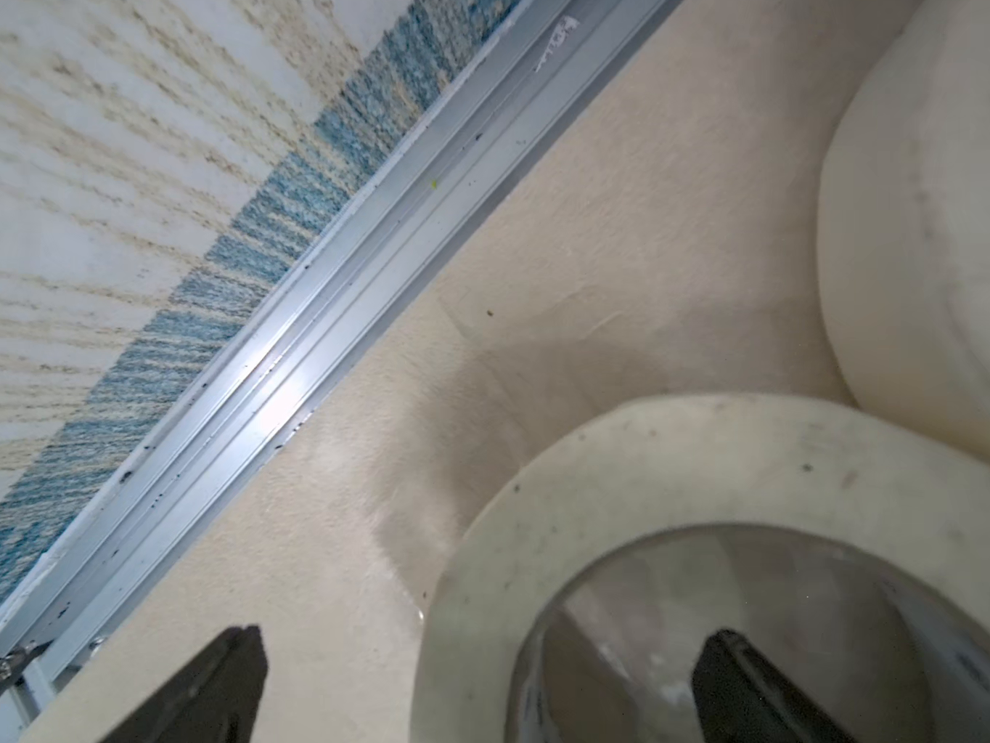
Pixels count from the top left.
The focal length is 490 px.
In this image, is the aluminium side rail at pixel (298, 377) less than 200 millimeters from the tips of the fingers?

yes

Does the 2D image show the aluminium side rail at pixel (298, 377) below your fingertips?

no

